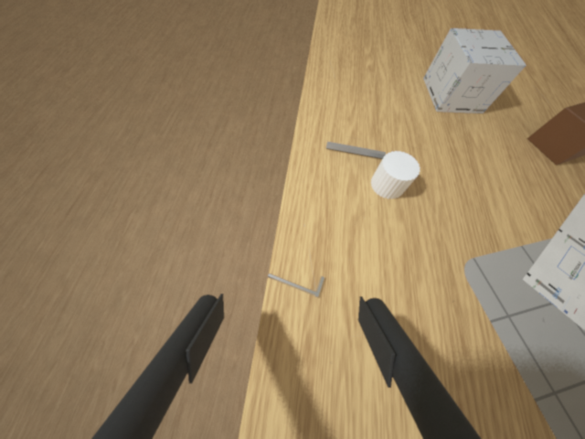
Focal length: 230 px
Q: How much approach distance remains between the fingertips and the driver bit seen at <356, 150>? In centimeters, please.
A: The gripper's remaining advance to be level with the driver bit seen at <356, 150> is 12.2 centimeters.
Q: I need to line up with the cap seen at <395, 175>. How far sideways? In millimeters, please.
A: The off-center distance of the cap seen at <395, 175> from the gripper centerline is 82 millimeters right.
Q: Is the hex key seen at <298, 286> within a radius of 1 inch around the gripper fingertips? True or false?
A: false
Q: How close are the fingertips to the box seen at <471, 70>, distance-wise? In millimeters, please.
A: Distance from the claw tips to the box seen at <471, 70> is estimated at 274 millimeters.
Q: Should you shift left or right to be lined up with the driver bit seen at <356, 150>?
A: Relative to my fingers, the driver bit seen at <356, 150> is on my right.
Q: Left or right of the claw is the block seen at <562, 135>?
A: Compared with the jaws, the block seen at <562, 135> is off to the right.
